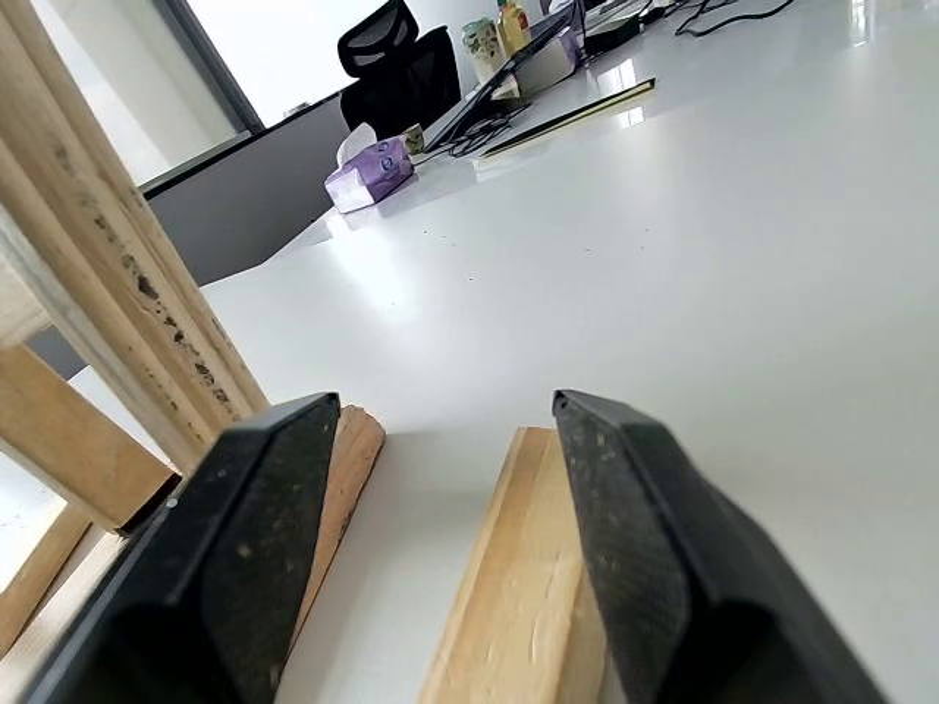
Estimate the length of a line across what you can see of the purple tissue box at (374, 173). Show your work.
Physical size ~ 14.3 cm
Opposite edges: (334, 200), (406, 152)
Size in the image = sqrt((406 - 334)**2 + (200 - 152)**2) = 87 px
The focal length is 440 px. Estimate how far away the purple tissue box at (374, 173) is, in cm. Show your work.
Depth = focal length * physical size / size in the image = 440 * 14.3 / 87 = 72.3 cm
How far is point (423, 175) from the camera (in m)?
0.710
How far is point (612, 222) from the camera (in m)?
0.281
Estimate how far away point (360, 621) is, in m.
0.147
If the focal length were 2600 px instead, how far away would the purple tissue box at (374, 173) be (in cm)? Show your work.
Depth = focal length * physical size / size in the image = 2600 * 14.3 / 87 = 427.4 cm
